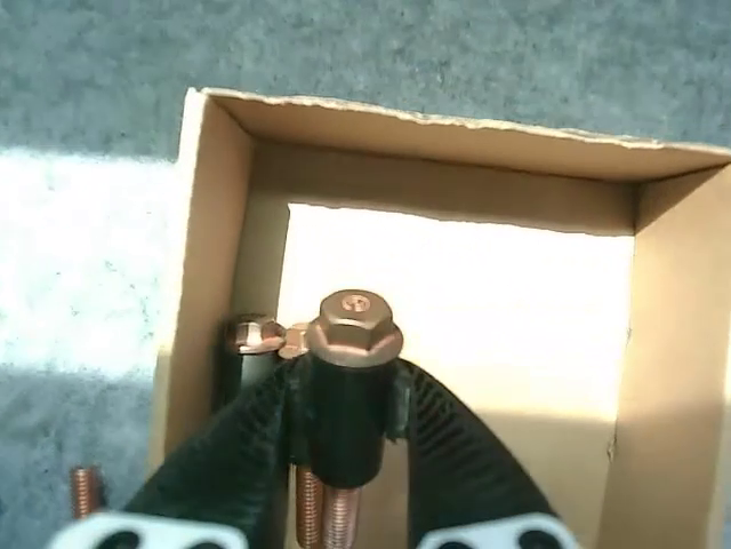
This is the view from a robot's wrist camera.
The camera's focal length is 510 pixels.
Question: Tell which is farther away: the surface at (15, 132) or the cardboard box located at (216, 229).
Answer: The surface at (15, 132) sits farther back.

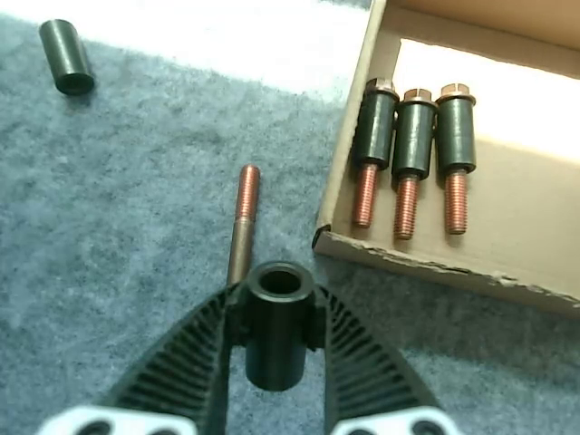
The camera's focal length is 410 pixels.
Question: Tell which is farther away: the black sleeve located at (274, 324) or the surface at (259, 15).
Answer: The surface at (259, 15) sits farther back.

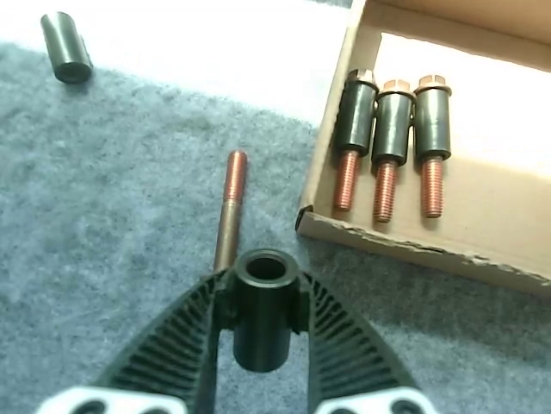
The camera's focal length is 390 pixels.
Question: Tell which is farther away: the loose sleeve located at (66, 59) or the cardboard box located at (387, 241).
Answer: The loose sleeve sits farther back.

